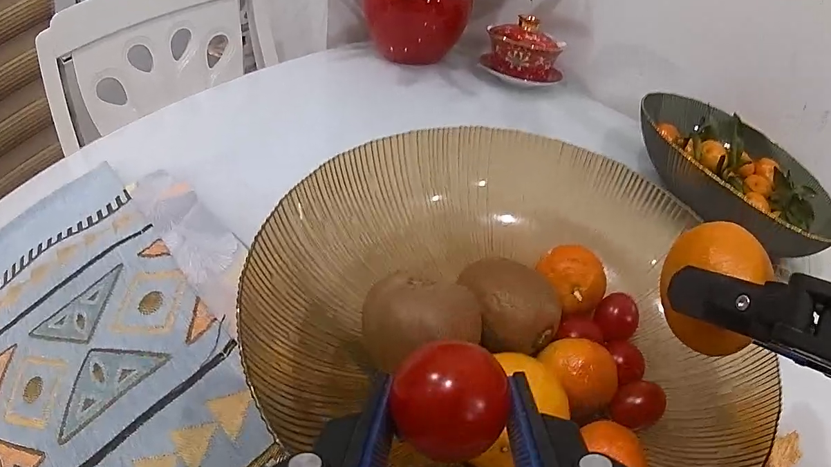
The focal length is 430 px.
Hey, how wide's the red tomato at x=449, y=401?
1) 14.0 centimetres
2) 1.5 centimetres
3) 6.6 centimetres
4) 3.1 centimetres
Answer: 4
The red tomato at x=449, y=401 is how far from the camera?
1) 3.8 centimetres
2) 6.2 centimetres
3) 10.1 centimetres
Answer: 3
What depth would a depth sensor at the camera report for the red lidded cup at x=525, y=52?
1) 94.8 centimetres
2) 183.5 centimetres
3) 25.3 centimetres
4) 48.9 centimetres
Answer: 4
Give the depth of the red potted plant at x=419, y=21 relative to the camera.
1) 101.1 centimetres
2) 49.0 centimetres
Answer: 2
